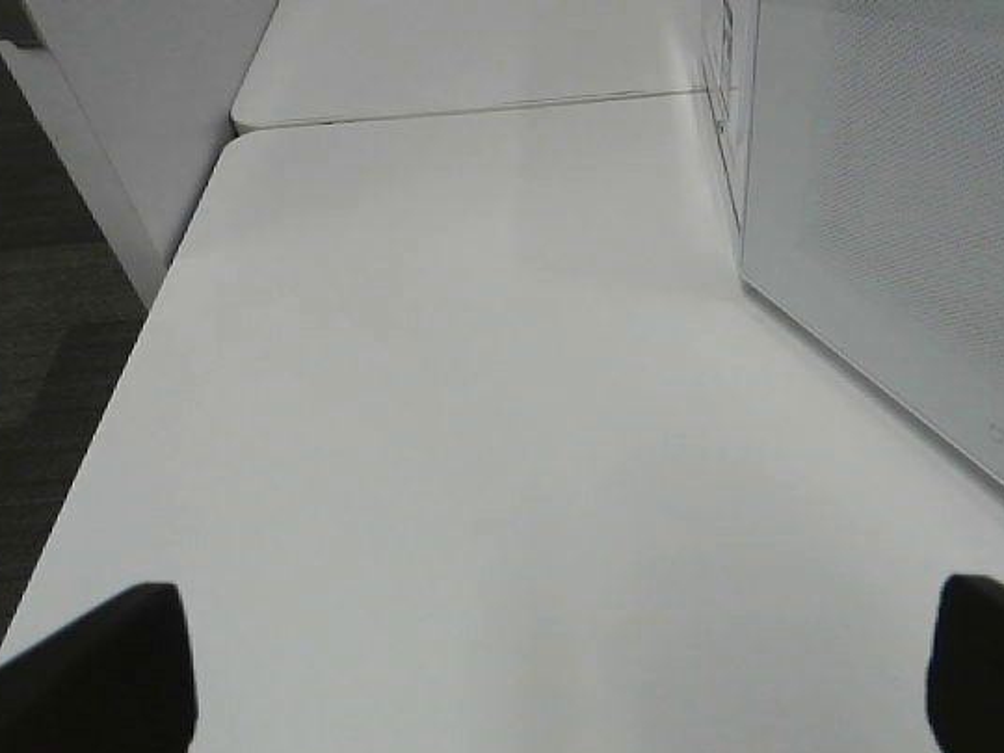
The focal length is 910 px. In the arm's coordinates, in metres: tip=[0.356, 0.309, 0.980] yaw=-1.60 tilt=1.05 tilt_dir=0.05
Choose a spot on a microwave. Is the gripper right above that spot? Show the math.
Microwave: pixel (945, 162)
Where the gripper would land: below the image
Error right in the image ~ 0.138 m
Error up in the image ~ 0.251 m
Image right, in the arm's axes = (cos(yaw), sin(yaw)) = (cos(-1.60), sin(-1.60)) = (-0.029, -1.000)
Image up, in the arm's axes = (-sin(yaw), cos(yaw)) = (1.000, -0.029)
Move = error right * image right + error up * image up = 0.138 * (-0.029, -1.000) + 0.251 * (1.000, -0.029) = (0.247, -0.145) m
Goal = tip + move = (0.356, 0.309) + (0.247, -0.145) = (0.603, 0.164) m
Distance to move = sqrt(0.247**2 + (-0.145)**2) = 0.286 m
Lined up (within 0.02 m)? 0.286 >= 0.02, so no
